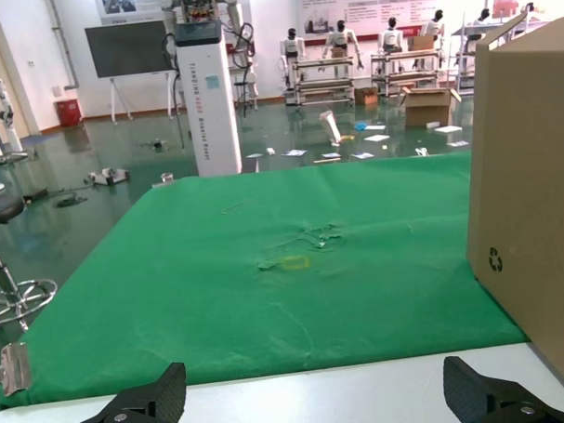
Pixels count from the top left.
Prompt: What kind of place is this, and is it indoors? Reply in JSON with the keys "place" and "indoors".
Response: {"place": "robotics lab or workshop", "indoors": true}

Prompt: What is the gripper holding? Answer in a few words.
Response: Nothing, it is empty.

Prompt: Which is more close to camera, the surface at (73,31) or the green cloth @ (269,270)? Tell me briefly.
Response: The green cloth @ (269,270) is closer to the camera.

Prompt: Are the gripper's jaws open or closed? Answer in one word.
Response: Open

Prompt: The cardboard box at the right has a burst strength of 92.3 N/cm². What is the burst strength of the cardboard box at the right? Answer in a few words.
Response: 92.3 N/cm²

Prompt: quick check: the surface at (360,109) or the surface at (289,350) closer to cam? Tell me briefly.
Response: Should be the surface at (289,350).

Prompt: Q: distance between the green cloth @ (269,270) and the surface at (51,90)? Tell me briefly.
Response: About 264.1 inches.

